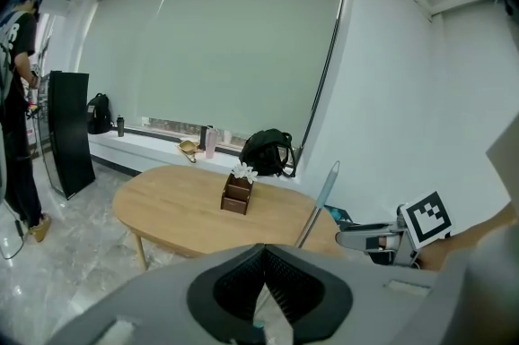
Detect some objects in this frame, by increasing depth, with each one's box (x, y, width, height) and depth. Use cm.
- brown wooden organizer box: [221, 174, 32, 41]; 53.0 cm
- white flower: [231, 162, 27, 22]; 55.0 cm
- black backpack: [240, 129, 56, 48]; 93.0 cm
- pink bottle: [206, 127, 11, 32]; 99.6 cm

